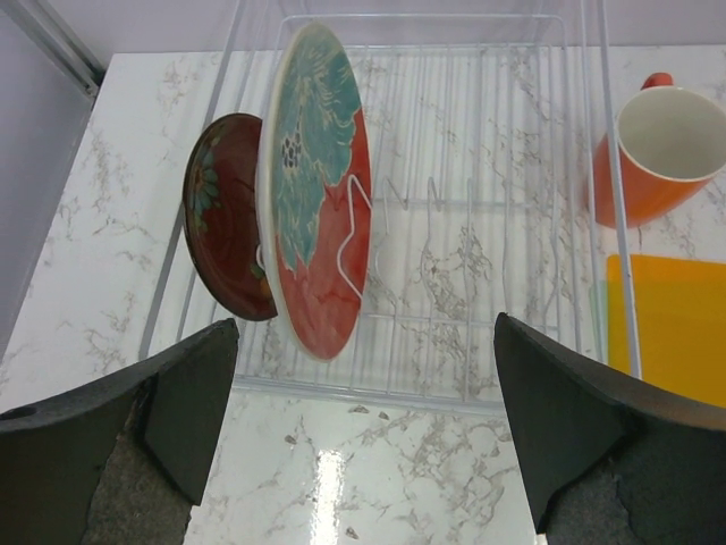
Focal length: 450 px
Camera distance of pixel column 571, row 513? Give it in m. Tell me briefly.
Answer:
Close to 0.093 m.
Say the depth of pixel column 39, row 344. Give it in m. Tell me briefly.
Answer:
About 0.419 m.
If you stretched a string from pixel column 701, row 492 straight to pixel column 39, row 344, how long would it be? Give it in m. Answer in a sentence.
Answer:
I'd say 0.510 m.
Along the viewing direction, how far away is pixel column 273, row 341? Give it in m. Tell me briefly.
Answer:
Maybe 0.397 m.
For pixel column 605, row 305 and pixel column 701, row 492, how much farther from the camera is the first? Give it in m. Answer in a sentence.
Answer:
I'd say 0.319 m.
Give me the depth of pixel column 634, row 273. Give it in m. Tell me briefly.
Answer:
0.383 m or so.
